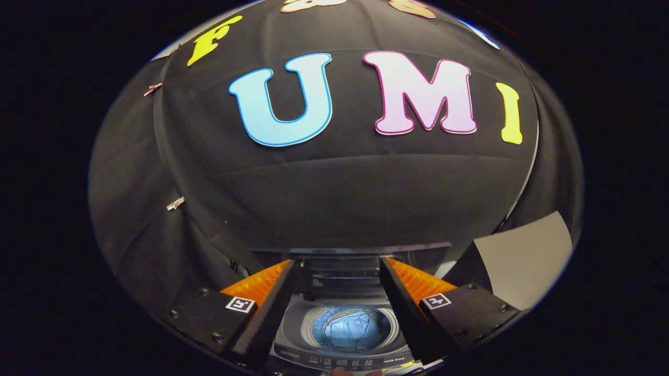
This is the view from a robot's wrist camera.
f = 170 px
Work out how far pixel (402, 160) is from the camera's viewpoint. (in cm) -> 49.5 centimetres
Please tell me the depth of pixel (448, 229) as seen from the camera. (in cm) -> 65.8 centimetres
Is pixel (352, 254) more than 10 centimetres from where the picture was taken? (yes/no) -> yes
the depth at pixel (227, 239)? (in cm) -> 78.0 centimetres
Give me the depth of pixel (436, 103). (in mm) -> 374 millimetres
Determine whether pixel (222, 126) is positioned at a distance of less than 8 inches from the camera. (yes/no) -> no
